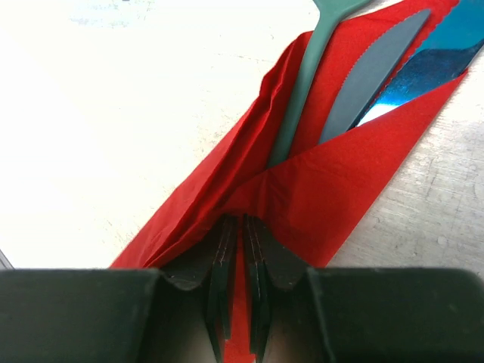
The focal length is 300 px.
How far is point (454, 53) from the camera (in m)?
0.099
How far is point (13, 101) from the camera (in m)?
0.348
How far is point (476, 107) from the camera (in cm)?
9.8
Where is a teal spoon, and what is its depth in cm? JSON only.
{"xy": [333, 10], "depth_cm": 11.9}
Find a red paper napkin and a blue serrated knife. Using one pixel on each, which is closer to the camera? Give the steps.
Red paper napkin: at (311, 198), depth ≈ 12.9 cm
Blue serrated knife: at (451, 47), depth ≈ 9.9 cm
Depths: 9.9 < 12.9
Closer to the camera: blue serrated knife
